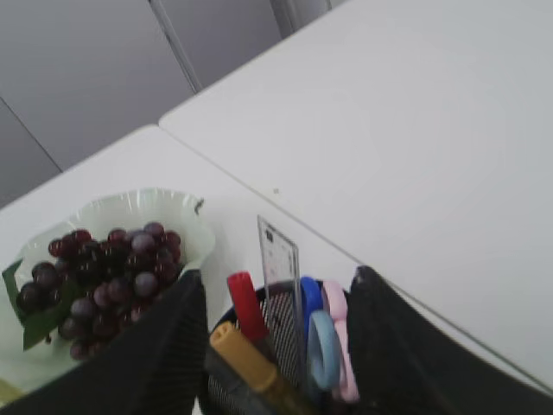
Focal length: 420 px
Find the depth of the colored glue at (325, 350). Answer in cm.
16.2
How much further from the lens than point (530, 307) is point (68, 256) (cm)?
11.2
Estimate depth: point (178, 145). Answer in cm.
60.5
I'm trying to figure out if point (41, 111) or point (198, 338) is closer to the camera. Which?
point (198, 338)
How much distance separates the camera from point (95, 32) (cm)?
102.3
Compute the depth of point (263, 99) in camera coordinates. Answer in cm.
62.8
Next, the distance between point (530, 307) and the colored glue at (325, 350). Answer in cm.
17.2
